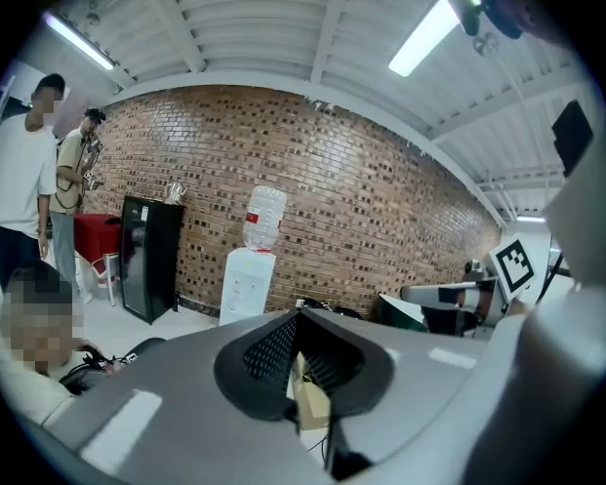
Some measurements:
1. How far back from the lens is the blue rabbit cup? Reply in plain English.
I'd need a view that shows the blue rabbit cup, and this one doesn't.
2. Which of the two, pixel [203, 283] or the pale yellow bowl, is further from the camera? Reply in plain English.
I can't spot any pale yellow bowl.
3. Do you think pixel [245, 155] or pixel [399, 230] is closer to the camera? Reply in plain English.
Pixel [245, 155] sits closer.
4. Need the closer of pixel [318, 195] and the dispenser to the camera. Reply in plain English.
Should be the dispenser.
